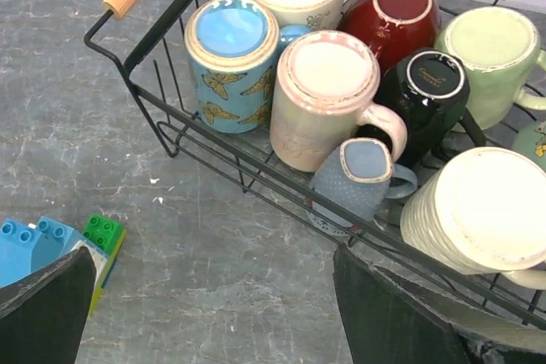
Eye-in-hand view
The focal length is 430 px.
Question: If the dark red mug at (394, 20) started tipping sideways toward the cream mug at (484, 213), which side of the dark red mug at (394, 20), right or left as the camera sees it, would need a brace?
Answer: right

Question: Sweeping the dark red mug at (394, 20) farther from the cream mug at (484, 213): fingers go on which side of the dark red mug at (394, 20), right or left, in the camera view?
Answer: right

